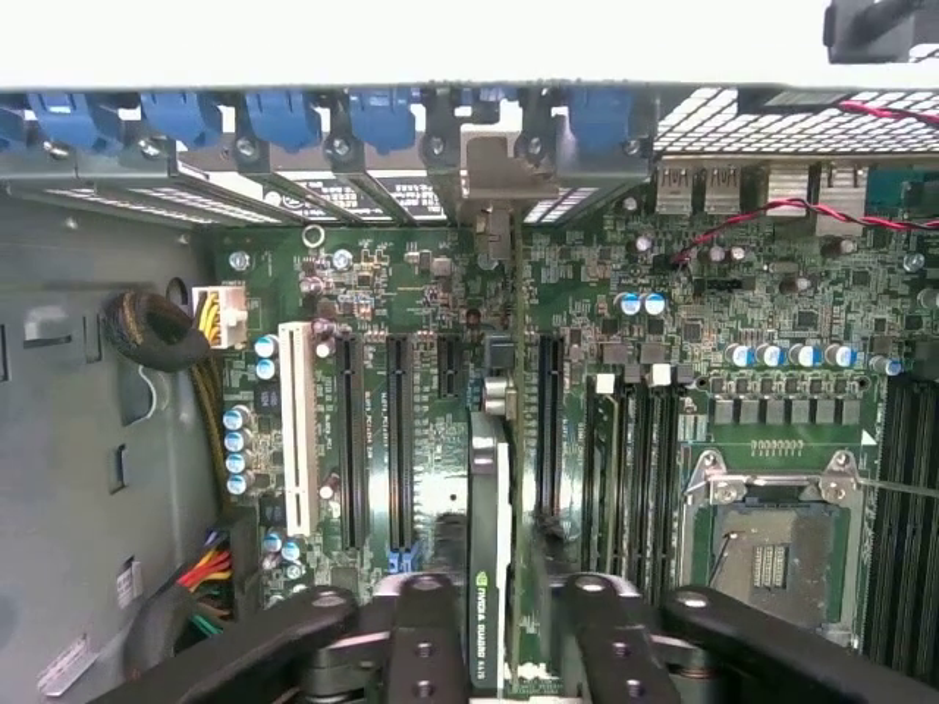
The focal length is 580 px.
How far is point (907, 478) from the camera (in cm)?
23.8
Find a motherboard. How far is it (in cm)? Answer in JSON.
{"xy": [432, 392], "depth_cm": 23.7}
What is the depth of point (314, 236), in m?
0.230
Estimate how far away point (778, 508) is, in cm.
24.0
